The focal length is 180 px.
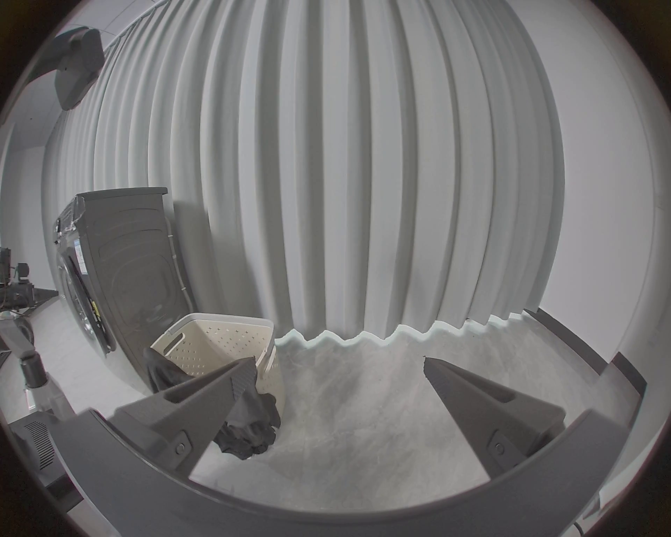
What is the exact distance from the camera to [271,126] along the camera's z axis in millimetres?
618

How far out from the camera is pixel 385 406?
56.8cm

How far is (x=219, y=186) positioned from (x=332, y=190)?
50.4 cm

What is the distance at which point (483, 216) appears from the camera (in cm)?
69.9

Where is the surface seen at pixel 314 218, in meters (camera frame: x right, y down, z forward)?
(-0.092, -0.210, 0.747)

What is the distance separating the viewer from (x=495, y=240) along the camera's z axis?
75.4 cm

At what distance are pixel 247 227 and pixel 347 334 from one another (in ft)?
2.372

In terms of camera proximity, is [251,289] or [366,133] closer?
[366,133]

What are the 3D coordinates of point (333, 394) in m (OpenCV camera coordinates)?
(-0.009, 0.499, 0.632)

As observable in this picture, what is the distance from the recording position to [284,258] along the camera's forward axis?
845 mm

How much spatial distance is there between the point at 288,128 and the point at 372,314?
93.9cm

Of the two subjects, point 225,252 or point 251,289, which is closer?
point 225,252

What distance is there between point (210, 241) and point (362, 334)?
36.20 inches

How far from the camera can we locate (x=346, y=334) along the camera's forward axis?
35.67 inches

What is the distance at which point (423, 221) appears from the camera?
0.771 m

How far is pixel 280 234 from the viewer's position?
2.610 ft

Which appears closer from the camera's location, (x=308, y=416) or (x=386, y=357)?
(x=308, y=416)

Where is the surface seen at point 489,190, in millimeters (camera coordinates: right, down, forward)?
(710, -364, 644)

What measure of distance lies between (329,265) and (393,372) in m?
0.565

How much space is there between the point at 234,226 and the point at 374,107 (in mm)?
819

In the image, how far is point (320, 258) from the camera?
0.824 meters
